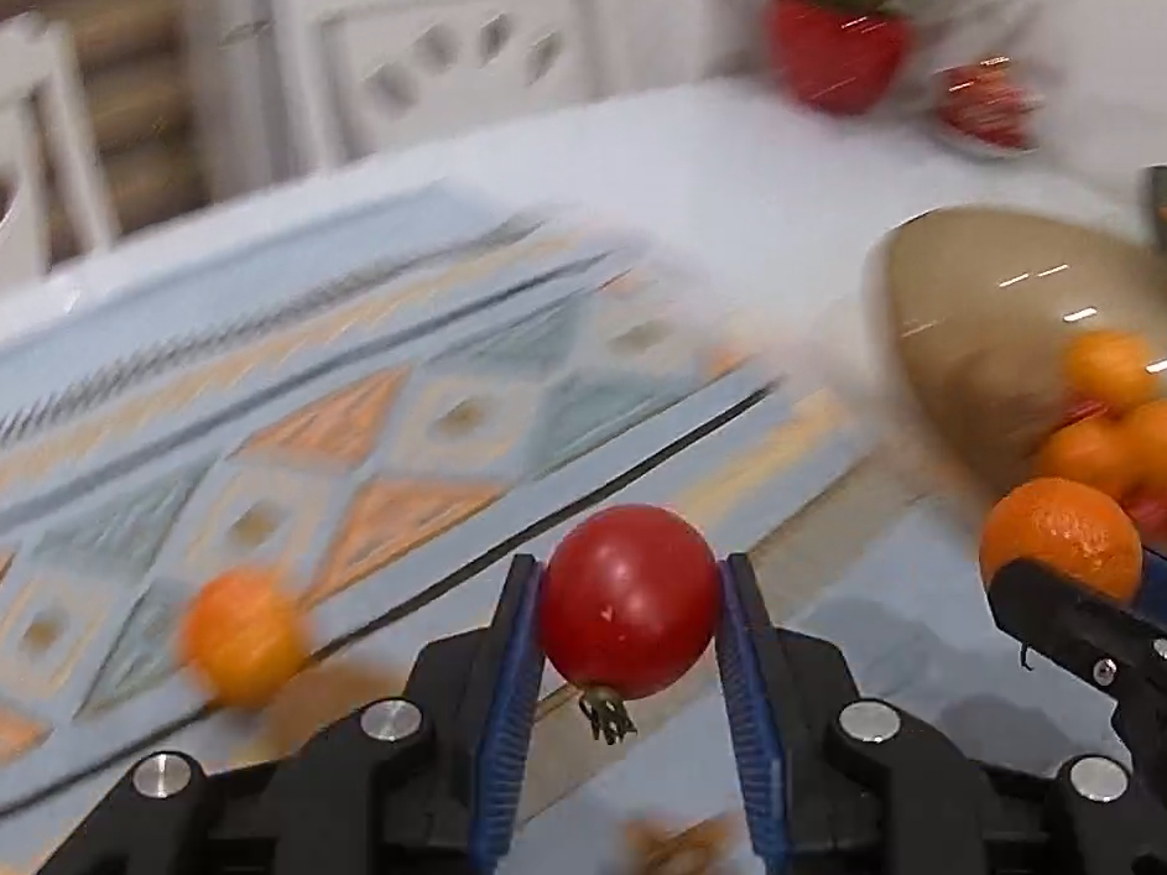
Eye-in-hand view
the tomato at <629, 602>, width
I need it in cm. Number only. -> 2.9
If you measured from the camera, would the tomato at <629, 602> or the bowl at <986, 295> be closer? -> tomato
